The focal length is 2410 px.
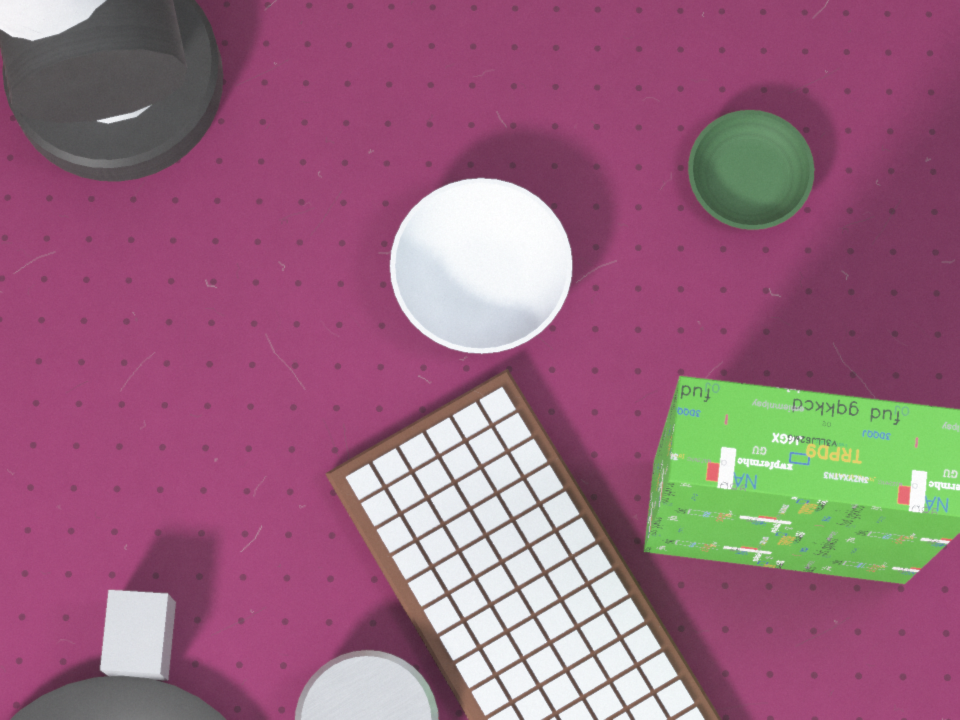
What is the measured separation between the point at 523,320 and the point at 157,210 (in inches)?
9.64

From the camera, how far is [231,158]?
5.054 feet

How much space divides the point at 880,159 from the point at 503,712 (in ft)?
1.403

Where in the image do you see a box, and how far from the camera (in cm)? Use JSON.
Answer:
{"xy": [804, 480], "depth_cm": 125.8}

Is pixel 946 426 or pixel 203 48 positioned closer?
pixel 946 426

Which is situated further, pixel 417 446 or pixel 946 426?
pixel 417 446

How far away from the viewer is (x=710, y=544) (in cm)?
142.2

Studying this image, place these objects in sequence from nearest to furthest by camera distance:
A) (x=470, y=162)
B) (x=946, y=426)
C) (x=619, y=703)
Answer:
(x=946, y=426) → (x=619, y=703) → (x=470, y=162)

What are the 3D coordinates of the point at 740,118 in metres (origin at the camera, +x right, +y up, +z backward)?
(0.165, 0.153, -1.529)

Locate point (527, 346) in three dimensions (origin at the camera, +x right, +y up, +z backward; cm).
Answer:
(3.0, 0.8, -150.9)

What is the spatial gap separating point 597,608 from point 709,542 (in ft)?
0.277

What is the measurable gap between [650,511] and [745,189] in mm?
225

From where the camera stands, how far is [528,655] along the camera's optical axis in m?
1.448

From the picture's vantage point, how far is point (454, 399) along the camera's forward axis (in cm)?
148.8

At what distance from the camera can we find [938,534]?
1306 millimetres

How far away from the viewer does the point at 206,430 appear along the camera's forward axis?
58.95 inches

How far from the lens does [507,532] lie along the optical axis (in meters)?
1.463

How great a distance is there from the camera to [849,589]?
1470 millimetres
